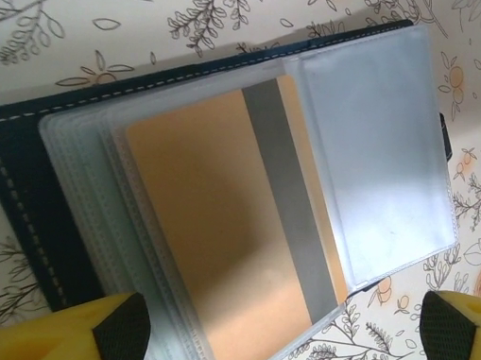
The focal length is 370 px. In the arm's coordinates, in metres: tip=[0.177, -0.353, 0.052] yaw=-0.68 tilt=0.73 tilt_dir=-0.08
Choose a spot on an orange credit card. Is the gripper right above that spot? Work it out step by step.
Orange credit card: pixel (208, 240)
Spot straight below the gripper: (235, 281)
Offset right in the picture ≈ -0.009 m
Offset up in the picture ≈ 0.014 m
Picture right, in the arm's axes = (cos(yaw), sin(yaw)) = (cos(-0.68), sin(-0.68)) = (0.778, -0.629)
Picture up, in the arm's axes = (-sin(yaw), cos(yaw)) = (0.629, 0.778)
Move = offset right × picture right + offset up × picture up = -0.009 × (0.778, -0.629) + 0.014 × (0.629, 0.778) = (0.002, 0.017) m
Target = tip + move = (0.177, -0.353) + (0.002, 0.017) = (0.179, -0.336) m
Length of the move = √(0.002² + 0.017²) = 0.017 m
Lined up (within 0.02 m)? 0.017 < 0.02, so yes
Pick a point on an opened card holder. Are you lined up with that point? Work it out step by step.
Opened card holder: pixel (14, 193)
Spot straight below the gripper: (235, 281)
Offset right in the picture ≈ -0.054 m
Offset up in the picture ≈ 0.031 m
Picture right, in the arm's axes = (cos(yaw), sin(yaw)) = (cos(-0.68), sin(-0.68)) = (0.778, -0.629)
Picture up, in the arm's axes = (-sin(yaw), cos(yaw)) = (0.629, 0.778)
Move = offset right × picture right + offset up × picture up = -0.054 × (0.778, -0.629) + 0.031 × (0.629, 0.778) = (-0.023, 0.058) m
Target = tip + move = (0.177, -0.353) + (-0.023, 0.058) = (0.154, -0.295) m
Length of the move = √((-0.023)² + 0.058²) = 0.062 m
Lined up (within 0.02 m)? 0.062 ≥ 0.02, so no
